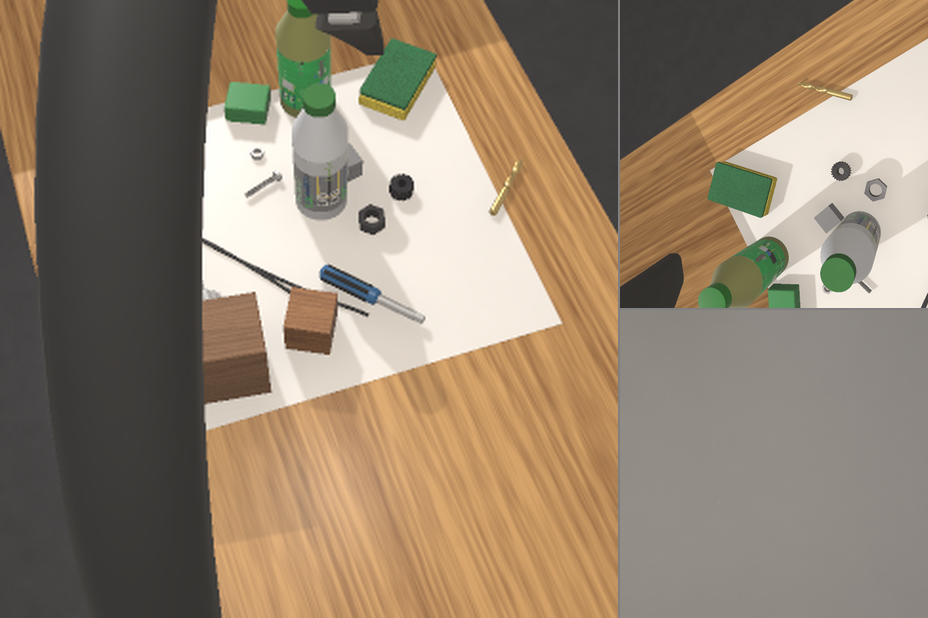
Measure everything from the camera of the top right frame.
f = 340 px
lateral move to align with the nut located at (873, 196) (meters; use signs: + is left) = -0.075
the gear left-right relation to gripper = right
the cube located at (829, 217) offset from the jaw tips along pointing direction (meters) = 0.268
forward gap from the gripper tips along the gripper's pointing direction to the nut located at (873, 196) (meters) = 0.275
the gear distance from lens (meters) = 0.445
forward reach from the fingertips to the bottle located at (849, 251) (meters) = 0.152
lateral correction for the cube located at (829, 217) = right
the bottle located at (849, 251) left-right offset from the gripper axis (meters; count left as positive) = -0.034
